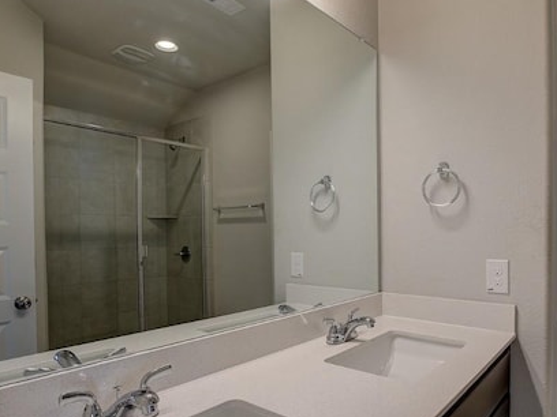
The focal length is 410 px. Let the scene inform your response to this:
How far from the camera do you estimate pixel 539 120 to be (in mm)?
1329

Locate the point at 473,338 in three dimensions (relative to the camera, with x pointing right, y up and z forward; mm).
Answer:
(685, -458, 1331)

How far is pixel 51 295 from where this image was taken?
3.04ft

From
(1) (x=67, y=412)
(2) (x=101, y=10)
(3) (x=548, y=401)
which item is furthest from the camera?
(3) (x=548, y=401)

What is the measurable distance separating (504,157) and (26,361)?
151 centimetres

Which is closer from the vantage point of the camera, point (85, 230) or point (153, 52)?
point (85, 230)

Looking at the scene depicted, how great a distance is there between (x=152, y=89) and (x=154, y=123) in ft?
0.32

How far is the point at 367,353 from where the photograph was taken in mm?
1364

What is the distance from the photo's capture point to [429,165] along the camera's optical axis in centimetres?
160

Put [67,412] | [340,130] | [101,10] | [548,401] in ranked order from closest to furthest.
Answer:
[67,412] → [101,10] → [548,401] → [340,130]

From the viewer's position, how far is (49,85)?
969 millimetres

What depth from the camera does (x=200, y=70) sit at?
1271 millimetres

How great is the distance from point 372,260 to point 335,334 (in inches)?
19.0

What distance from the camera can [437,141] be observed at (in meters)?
1.58

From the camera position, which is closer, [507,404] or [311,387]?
[311,387]

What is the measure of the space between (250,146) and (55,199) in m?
0.63

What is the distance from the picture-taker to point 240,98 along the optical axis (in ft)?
4.49

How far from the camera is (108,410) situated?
808 mm

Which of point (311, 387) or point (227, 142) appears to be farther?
point (227, 142)

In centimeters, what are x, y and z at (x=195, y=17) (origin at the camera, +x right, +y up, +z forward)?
(-24, 57, 128)

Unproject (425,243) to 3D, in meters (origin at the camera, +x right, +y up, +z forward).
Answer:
(0.60, -0.14, 1.60)

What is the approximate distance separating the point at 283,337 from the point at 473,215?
32.8 inches

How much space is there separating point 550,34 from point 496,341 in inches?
42.9
